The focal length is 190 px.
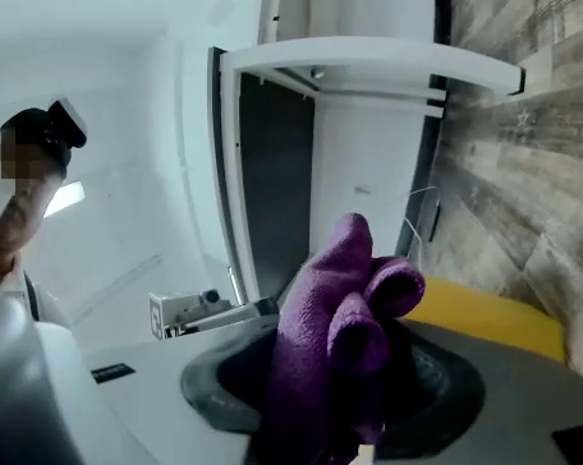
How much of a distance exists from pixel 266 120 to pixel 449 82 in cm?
91.5

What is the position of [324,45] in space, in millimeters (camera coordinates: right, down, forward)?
(49, -394, 302)

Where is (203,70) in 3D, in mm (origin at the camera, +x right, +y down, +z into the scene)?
(-780, -1287, 1272)

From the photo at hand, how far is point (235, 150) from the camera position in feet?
1.741

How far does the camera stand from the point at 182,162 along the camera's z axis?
1800 mm

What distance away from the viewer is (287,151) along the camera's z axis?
2.858 feet

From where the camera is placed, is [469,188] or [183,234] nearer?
[469,188]

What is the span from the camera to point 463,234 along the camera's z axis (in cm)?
41.4

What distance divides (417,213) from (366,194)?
346mm

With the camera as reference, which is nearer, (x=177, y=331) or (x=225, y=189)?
(x=177, y=331)

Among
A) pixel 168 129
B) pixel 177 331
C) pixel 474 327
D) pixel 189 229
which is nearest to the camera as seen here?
pixel 474 327

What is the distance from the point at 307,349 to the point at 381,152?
1142 mm

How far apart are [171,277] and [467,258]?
375.2 centimetres

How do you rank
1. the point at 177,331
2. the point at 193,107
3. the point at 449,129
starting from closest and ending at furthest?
the point at 177,331 < the point at 449,129 < the point at 193,107

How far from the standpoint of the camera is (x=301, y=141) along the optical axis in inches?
37.98

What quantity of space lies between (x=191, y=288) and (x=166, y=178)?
1.693 metres

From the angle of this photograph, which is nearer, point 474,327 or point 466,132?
point 474,327

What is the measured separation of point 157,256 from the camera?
2994 mm

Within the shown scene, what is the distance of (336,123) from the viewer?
3.306 ft

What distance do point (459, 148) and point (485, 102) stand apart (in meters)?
0.219

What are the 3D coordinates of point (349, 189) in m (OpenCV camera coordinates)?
(0.362, -0.272, 1.157)

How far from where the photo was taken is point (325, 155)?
1.129 m

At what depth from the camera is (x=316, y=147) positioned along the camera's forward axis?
1.121 metres
